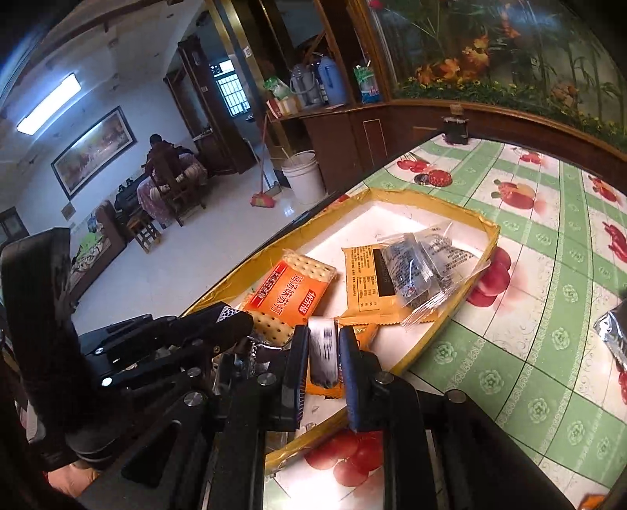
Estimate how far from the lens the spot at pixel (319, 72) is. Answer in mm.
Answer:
1169 mm
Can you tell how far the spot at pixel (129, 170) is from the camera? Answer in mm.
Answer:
3224 mm
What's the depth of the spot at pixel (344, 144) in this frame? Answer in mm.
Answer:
1370 mm
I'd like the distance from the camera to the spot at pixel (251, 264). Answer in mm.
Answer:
261 mm
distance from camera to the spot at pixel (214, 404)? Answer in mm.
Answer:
68 mm
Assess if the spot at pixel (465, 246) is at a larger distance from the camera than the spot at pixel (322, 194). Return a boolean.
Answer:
false
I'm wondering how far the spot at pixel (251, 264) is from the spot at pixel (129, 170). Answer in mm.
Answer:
4979 mm
